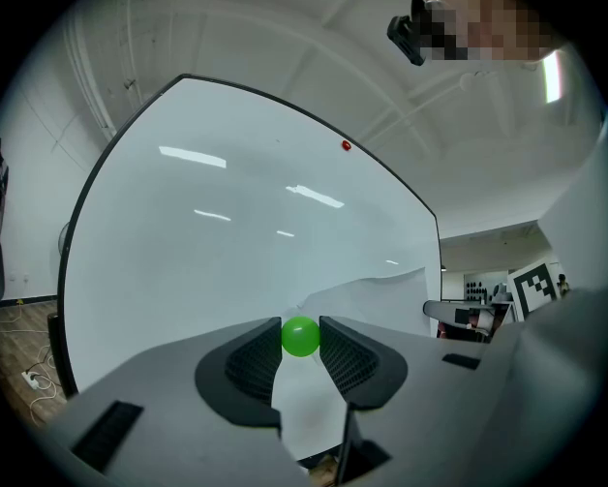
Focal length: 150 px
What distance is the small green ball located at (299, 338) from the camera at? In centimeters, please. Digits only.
10.0
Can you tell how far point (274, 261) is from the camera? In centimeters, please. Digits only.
21.1
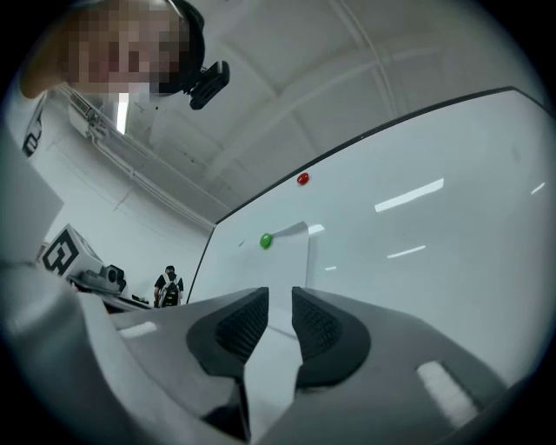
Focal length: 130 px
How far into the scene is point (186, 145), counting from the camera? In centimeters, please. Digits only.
218.9
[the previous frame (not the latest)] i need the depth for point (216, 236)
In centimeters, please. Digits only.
17.9
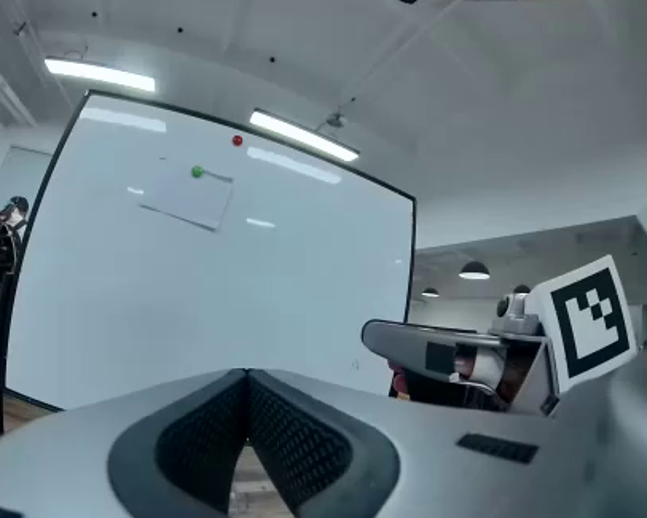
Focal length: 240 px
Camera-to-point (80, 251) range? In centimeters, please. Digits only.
37.2
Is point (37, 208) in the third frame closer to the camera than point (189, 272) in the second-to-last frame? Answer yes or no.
Yes.
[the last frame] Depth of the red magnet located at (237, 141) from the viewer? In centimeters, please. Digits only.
60.4
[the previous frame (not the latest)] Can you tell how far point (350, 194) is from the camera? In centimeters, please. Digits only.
17.7
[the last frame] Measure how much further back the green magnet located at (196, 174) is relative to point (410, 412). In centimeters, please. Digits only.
46.4
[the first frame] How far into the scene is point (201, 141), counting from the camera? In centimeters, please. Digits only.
18.4
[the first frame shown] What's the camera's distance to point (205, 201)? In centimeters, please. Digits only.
17.9
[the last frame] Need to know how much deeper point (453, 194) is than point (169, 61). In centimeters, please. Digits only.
130.0
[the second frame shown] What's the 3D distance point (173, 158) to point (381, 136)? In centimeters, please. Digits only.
369.4
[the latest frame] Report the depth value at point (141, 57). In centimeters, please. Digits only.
170.7
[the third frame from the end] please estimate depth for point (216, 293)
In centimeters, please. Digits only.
16.7
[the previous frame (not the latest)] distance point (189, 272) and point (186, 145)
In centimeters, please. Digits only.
275.4
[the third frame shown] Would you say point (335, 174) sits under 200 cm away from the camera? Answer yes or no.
Yes.
